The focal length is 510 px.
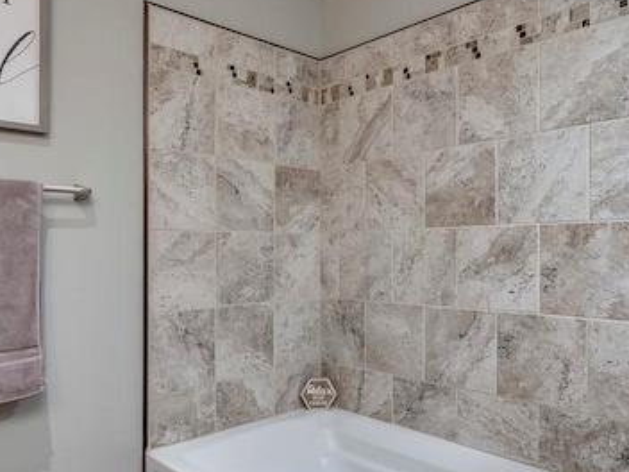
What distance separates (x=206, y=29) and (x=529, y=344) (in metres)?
1.72

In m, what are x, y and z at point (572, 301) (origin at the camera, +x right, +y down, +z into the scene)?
(0.83, 0.21, 1.63)

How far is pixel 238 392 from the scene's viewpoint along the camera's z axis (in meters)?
2.14

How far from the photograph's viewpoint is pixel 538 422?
5.55 feet

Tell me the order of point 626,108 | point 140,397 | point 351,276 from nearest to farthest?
point 626,108
point 140,397
point 351,276

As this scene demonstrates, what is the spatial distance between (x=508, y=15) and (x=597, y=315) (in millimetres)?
1076

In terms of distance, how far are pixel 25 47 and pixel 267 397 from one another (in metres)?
1.60

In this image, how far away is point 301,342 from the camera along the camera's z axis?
2.38m

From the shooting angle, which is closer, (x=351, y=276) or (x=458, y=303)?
(x=458, y=303)

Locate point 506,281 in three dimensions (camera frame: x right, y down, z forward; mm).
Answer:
(679, 165, 1797)

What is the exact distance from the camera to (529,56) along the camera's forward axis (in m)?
1.78

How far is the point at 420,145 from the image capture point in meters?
2.09

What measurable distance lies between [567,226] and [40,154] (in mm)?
1727

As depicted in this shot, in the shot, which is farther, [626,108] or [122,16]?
[122,16]

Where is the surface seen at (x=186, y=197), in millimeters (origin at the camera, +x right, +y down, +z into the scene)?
(-500, -145, 2020)

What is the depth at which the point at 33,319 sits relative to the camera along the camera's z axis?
1.58 m

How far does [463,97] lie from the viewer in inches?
77.1

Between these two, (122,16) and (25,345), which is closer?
(25,345)

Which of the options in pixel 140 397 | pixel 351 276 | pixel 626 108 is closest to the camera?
pixel 626 108

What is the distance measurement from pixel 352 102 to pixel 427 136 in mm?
468

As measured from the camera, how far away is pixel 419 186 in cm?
209

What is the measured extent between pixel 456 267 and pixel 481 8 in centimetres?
95

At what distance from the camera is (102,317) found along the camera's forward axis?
1.81m
